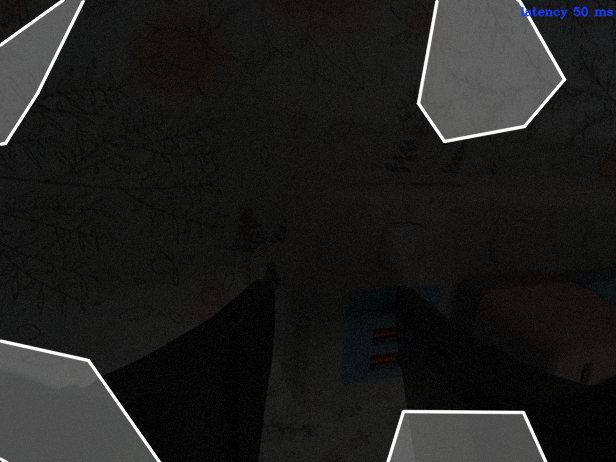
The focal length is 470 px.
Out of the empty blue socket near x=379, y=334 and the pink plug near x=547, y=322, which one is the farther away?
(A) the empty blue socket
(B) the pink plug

(A) the empty blue socket

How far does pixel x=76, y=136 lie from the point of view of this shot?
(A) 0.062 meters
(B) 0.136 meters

(B) 0.136 meters

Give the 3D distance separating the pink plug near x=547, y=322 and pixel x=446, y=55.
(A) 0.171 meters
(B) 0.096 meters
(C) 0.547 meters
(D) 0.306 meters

(B) 0.096 meters

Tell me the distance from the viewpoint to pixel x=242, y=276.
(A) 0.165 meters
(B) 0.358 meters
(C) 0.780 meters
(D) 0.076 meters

(A) 0.165 meters

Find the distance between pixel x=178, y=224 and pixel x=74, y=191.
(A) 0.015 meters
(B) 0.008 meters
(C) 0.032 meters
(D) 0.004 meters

(C) 0.032 meters

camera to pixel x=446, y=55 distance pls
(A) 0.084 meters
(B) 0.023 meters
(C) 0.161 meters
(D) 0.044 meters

(C) 0.161 meters

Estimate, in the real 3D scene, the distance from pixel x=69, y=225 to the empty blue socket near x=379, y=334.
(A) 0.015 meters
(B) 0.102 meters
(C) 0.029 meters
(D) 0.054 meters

(B) 0.102 meters

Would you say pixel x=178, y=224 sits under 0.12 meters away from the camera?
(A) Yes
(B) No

(B) No

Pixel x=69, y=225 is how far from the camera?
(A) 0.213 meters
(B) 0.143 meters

(B) 0.143 meters

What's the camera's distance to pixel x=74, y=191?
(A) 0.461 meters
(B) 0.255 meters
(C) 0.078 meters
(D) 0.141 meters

(D) 0.141 meters

